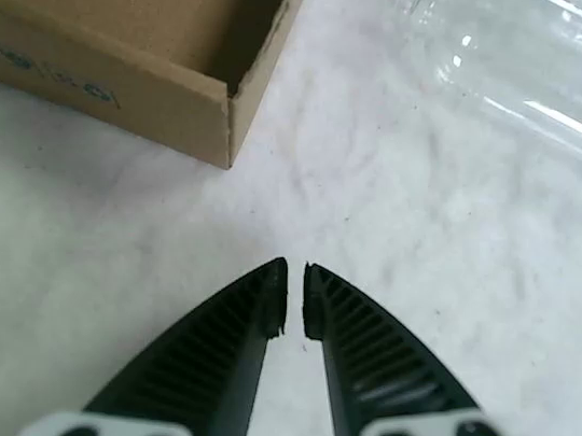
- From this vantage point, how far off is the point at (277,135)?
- Around 190 millimetres.
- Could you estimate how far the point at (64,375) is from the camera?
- Looks like 158 millimetres.
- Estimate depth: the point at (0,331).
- Looks like 160 millimetres.
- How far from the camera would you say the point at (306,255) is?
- Depth: 177 millimetres.
